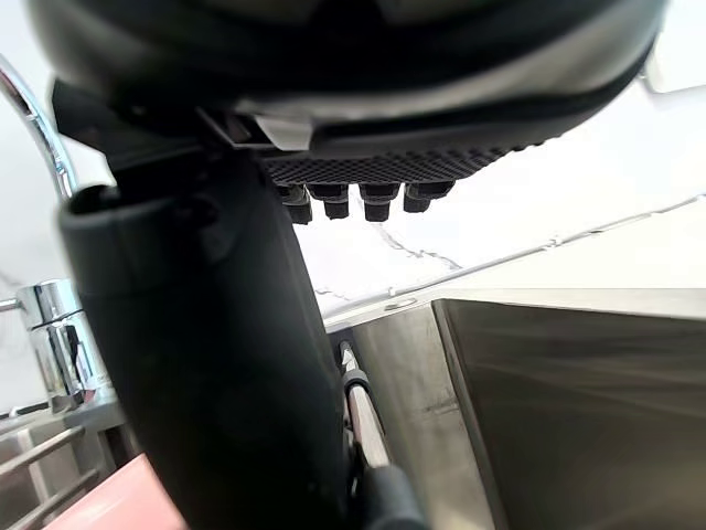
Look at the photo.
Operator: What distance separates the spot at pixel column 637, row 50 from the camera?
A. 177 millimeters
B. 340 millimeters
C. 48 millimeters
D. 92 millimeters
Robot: C
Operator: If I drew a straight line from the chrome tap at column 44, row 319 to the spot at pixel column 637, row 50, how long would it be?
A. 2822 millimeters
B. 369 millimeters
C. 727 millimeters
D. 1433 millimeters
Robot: B
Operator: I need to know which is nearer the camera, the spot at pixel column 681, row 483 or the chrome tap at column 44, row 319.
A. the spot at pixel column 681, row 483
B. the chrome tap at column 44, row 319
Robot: A
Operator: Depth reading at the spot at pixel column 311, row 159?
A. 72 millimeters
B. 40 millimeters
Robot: A
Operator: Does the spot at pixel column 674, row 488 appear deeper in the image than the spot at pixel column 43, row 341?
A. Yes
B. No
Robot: B
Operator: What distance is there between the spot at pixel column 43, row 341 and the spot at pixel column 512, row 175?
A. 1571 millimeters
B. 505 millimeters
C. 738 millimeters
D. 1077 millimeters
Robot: B
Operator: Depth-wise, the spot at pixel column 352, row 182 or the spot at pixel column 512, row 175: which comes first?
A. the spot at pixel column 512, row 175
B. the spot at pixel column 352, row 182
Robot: B
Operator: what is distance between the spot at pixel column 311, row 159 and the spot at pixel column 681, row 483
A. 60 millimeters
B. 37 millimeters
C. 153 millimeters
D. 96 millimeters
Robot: C
